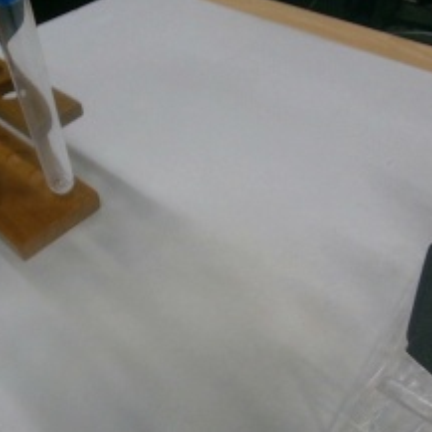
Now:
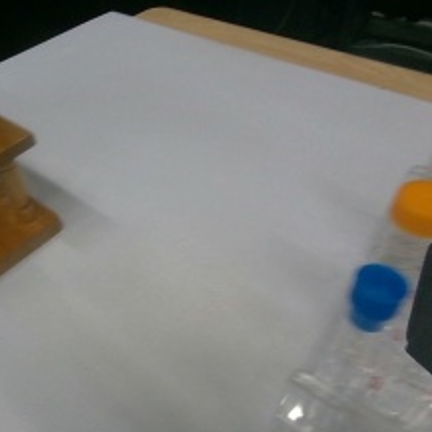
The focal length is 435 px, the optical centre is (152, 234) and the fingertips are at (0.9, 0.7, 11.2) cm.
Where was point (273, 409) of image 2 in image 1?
[333, 411]
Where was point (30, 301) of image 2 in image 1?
[68, 282]
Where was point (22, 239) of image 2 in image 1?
[60, 216]
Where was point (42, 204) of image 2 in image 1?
[81, 180]
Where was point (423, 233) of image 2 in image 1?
out of view
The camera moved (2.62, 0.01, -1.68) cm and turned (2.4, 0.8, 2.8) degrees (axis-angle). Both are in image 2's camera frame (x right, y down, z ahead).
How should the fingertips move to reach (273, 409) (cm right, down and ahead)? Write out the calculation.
Match in image 1: (333, 411)
Lens distortion: small
Without the rotation = (333, 411) rotated by (-2.4, -0.8, -2.8) degrees = (338, 422)
Disparity in x = 338 − 273 = 65 px
Pixels from centre = 338 − 152 = 186 px
Depth = (focal length × move right − pixels from centre × move ahead) ÷ disparity = (435 × 2.62 − 186 × (-1.68)) ÷ 65 = (1139.7 − (-312.48)) ÷ 65 = 1452.18 ÷ 65 = 22.3 cm
Right of the camera = (x − centre x) × depth ÷ focal length = (273 − 152) × 22.3 ÷ 435 = 6.2 cm
Down from the camera = (y − centre y) × depth ÷ focal length = (409 − 234) × 22.3 ÷ 435 = 9.0 cm
From the fingertips = (right, down, depth) − fingertips = (6.2, 9.0, 22.3) − (0.9, 0.7, 11.2) = (5.3, 8.3, 11.1) cm
Is that point where the fingertips would close? no
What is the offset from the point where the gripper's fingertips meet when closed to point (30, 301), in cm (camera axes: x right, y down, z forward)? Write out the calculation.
Match in image 1: (68, 282)
Lens distortion: small
Without the rotation = (68, 282) rotated by (-2.4, -0.8, -2.8) degrees = (64, 305)
Disparity in x = 64 − 30 = 34 px
Pixels from centre = 64 − 152 = -88 px
Depth = (focal length × move right − pixels from centre × move ahead) ÷ disparity = (435 × 2.62 − (-88) × (-1.68)) ÷ 34 = (1139.7 − 147.84) ÷ 34 = 991.86 ÷ 34 = 29.2 cm
Right of the camera = (x − centre x) × depth ÷ focal length = (30 − 152) × 29.2 ÷ 435 = -8.2 cm
Down from the camera = (y − centre y) × depth ÷ focal length = (301 − 234) × 29.2 ÷ 435 = 4.5 cm
From the fingertips = (right, down, depth) − fingertips = (-8.2, 4.5, 29.2) − (0.9, 0.7, 11.2) = (-9.1, 3.8, 18.0) cm
Is that point where the fingertips would close? no
